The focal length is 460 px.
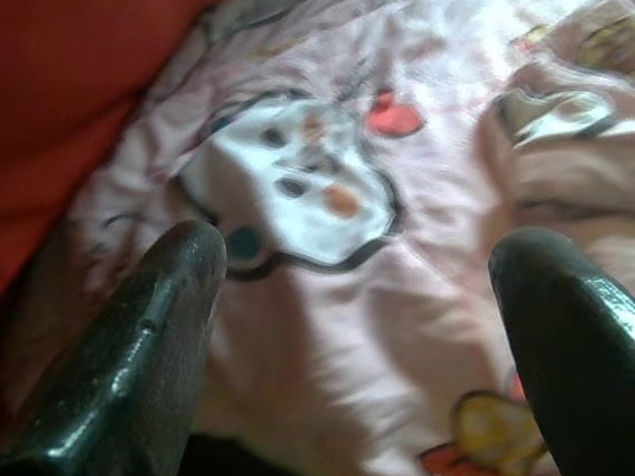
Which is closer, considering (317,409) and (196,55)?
(317,409)

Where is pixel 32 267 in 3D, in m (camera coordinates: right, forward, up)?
(-0.239, 0.383, -0.025)

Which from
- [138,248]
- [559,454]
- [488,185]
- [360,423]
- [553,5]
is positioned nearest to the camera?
[559,454]

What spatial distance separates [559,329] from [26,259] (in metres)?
0.397

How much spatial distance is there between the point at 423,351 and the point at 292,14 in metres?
0.466

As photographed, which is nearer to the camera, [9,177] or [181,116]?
[9,177]

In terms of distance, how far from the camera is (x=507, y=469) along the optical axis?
266 mm

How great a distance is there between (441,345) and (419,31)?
1.197 feet

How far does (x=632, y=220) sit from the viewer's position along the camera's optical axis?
11.81 inches

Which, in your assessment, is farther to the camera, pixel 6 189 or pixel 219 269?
pixel 6 189

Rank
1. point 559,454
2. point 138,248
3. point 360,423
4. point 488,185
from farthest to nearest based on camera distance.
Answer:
point 488,185
point 138,248
point 360,423
point 559,454

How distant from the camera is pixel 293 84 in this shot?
417 millimetres

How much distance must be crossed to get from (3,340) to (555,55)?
56.4cm

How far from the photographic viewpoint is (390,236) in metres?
0.328

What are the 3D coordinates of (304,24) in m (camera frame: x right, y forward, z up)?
(-0.016, 0.538, 0.256)

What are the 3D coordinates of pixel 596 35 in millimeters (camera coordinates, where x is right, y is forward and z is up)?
(263, 417, 191)

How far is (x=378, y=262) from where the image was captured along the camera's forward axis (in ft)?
1.027

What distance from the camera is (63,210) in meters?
0.375

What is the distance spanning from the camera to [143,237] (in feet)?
1.088

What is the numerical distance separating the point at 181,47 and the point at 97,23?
0.268 m

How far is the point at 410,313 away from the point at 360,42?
0.307 meters

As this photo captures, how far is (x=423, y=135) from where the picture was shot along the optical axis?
41.9 centimetres

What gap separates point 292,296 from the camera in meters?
0.289
